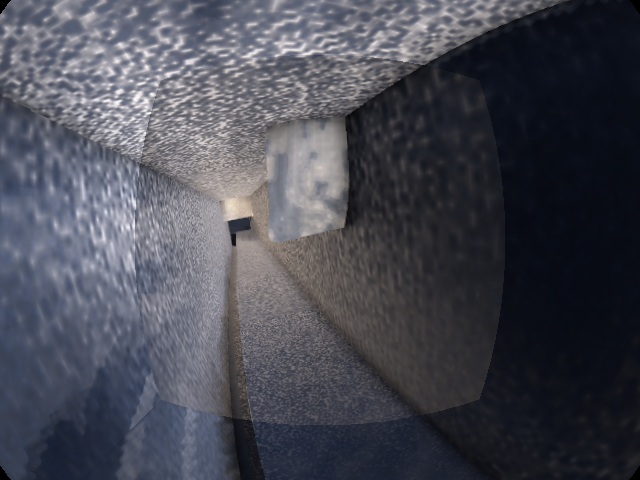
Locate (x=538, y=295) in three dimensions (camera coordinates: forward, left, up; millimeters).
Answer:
(90, -124, -31)

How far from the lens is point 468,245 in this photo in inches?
5.48

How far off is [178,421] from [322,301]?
1.203 feet

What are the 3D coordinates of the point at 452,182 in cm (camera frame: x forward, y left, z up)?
(14.2, -9.1, 4.0)

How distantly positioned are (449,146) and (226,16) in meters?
0.153

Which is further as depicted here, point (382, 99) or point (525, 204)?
point (382, 99)

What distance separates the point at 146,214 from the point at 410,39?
35.0 cm

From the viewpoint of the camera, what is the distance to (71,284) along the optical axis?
94 mm

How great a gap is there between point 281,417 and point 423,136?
1.120 feet

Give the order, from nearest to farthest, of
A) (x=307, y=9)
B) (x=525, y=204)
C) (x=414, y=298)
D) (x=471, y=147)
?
(x=307, y=9), (x=525, y=204), (x=471, y=147), (x=414, y=298)

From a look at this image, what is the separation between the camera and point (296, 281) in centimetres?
72.0

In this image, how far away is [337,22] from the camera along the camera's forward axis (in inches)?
3.32

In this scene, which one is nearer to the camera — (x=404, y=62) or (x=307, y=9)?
(x=307, y=9)

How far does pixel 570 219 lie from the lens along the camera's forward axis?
0.224ft

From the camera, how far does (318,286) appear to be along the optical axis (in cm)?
50.1

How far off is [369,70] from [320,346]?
405 millimetres

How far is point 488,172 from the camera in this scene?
11.3 centimetres

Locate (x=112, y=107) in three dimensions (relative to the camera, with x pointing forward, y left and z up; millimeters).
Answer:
(101, 146, 93)

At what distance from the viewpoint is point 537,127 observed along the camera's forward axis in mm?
74

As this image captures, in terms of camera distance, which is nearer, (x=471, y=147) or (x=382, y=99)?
(x=471, y=147)

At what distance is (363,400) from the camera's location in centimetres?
25.5

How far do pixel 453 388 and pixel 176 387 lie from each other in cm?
30.9

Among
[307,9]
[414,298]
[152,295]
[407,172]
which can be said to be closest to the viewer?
[307,9]
